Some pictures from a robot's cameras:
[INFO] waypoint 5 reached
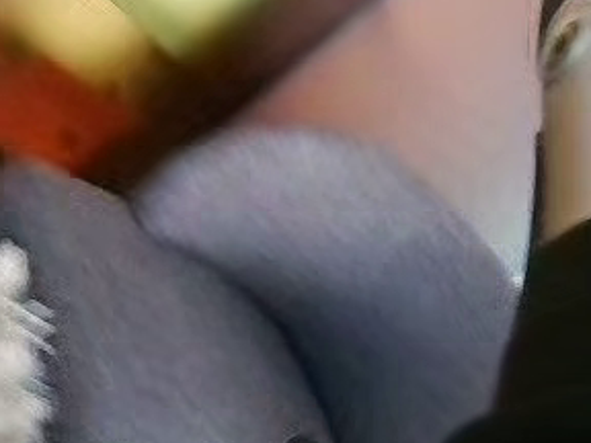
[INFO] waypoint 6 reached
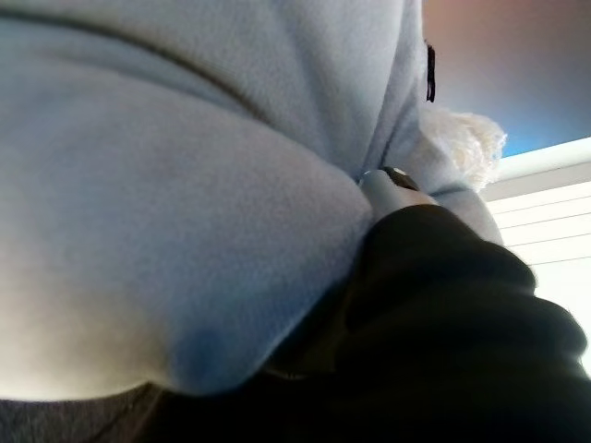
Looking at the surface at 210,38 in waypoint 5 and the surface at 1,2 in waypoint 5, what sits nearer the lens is the surface at 1,2 in waypoint 5.
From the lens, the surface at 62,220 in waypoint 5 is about 69 centimetres away.
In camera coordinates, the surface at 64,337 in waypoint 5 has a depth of 60 centimetres.
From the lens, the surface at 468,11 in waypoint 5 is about 135 centimetres away.
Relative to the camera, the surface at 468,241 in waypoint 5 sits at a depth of 110 centimetres.
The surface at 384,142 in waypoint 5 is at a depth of 136 centimetres.
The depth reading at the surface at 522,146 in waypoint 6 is 56 centimetres.
